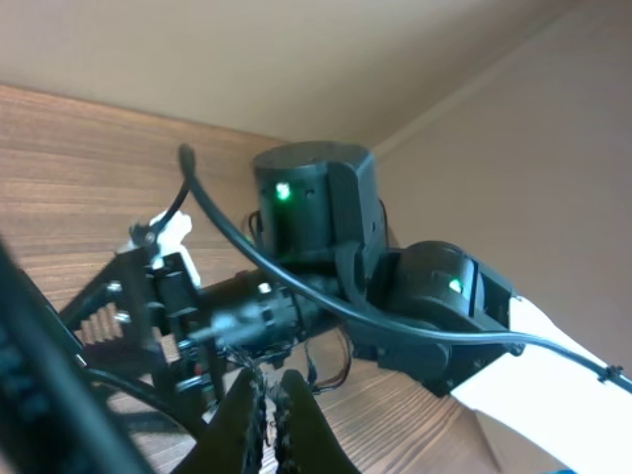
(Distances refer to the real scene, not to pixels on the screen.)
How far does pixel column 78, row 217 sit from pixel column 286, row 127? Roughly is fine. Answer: approximately 19in
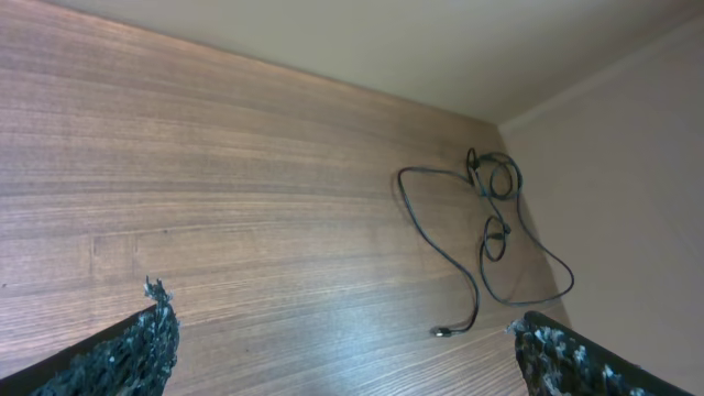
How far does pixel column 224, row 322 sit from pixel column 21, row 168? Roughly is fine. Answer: approximately 10in
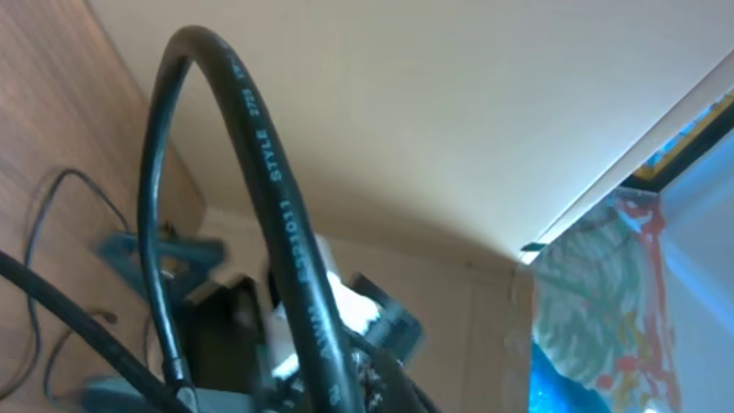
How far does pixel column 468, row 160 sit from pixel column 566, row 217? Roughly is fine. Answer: approximately 10in
